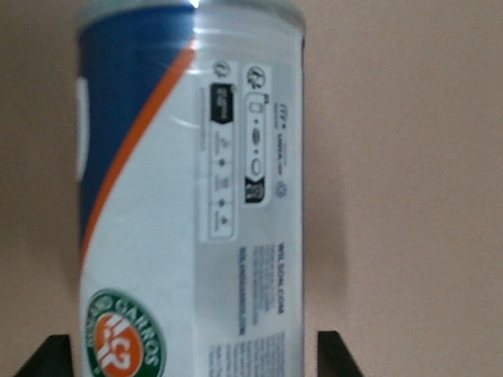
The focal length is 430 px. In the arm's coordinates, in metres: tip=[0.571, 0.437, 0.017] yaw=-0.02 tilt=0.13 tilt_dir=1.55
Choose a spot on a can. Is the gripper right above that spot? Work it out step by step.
Can: pixel (190, 81)
Going straight down, the gripper lands at: (195, 351)
Error right in the image ≈ 0.003 m
Error up in the image ≈ 0.089 m
Image right, in the arm's axes = (cos(yaw), sin(yaw)) = (cos(-0.02), sin(-0.02)) = (1.000, -0.020)
Image up, in the arm's axes = (-sin(yaw), cos(yaw)) = (0.020, 1.000)
Move = error right × image right + error up × image up = 0.003 × (1.000, -0.020) + 0.089 × (0.020, 1.000) = (0.005, 0.089) m
Goal = tip + move = (0.571, 0.437) + (0.005, 0.089) = (0.576, 0.526) m
Distance to move = √(0.005² + 0.089²) = 0.089 m
Lined up (within 0.02 m)? 0.089 ≥ 0.02, so no
